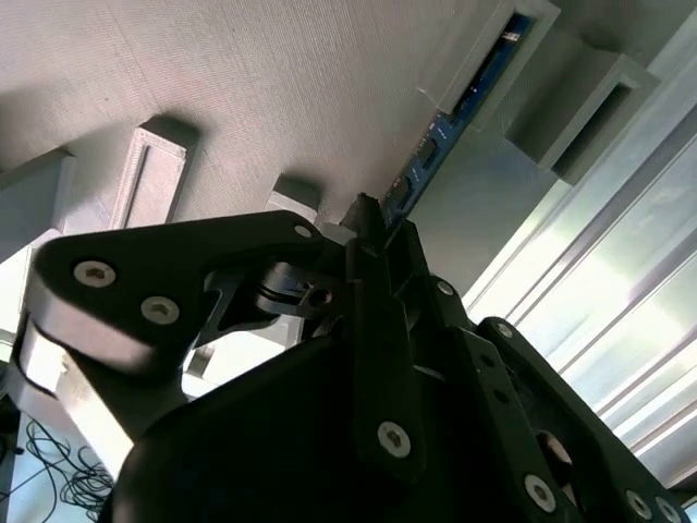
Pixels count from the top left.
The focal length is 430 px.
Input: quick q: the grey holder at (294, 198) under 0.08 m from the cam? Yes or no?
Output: no
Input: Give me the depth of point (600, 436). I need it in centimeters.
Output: It's roughly 9.0 cm from the lens.
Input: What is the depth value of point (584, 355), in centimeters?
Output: About 20.6 cm.
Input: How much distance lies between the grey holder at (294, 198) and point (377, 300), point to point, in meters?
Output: It comes to 0.063 m.
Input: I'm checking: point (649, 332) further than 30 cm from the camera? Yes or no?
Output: no
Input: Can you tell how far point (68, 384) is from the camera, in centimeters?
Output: About 7.0 cm.
